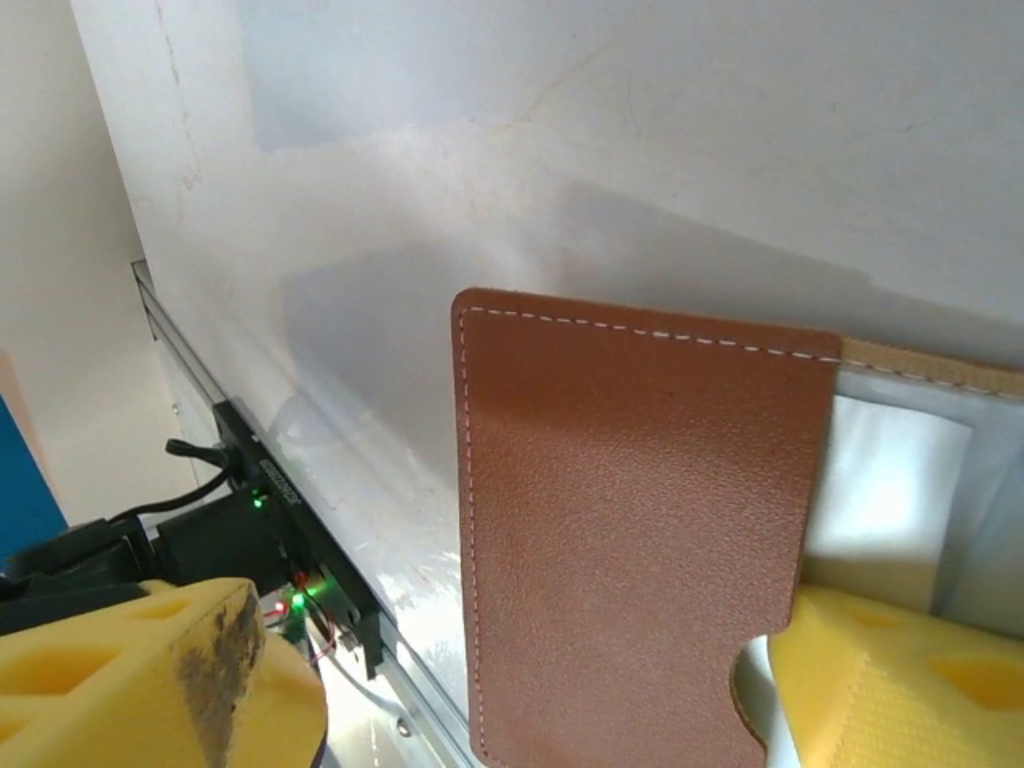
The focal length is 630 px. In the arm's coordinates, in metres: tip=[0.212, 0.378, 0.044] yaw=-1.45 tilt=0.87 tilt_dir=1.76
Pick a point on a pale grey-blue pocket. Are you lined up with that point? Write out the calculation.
Pale grey-blue pocket: pixel (1000, 498)
Spot straight below the gripper: (581, 565)
Offset right in the picture ~ 0.043 m
Offset up in the picture ~ 0.029 m
Picture right, in the arm's axes = (cos(yaw), sin(yaw)) = (cos(-1.45), sin(-1.45)) = (0.121, -0.993)
Picture up, in the arm's axes = (-sin(yaw), cos(yaw)) = (0.993, 0.121)
Move = offset right * picture right + offset up * picture up = 0.043 * (0.121, -0.993) + 0.029 * (0.993, 0.121) = (0.034, -0.039) m
Target = tip + move = (0.212, 0.378) + (0.034, -0.039) = (0.246, 0.339) m
Distance to move = sqrt(0.034**2 + (-0.039)**2) = 0.052 m
Lined up (within 0.02 m)? 0.052 >= 0.02, so no
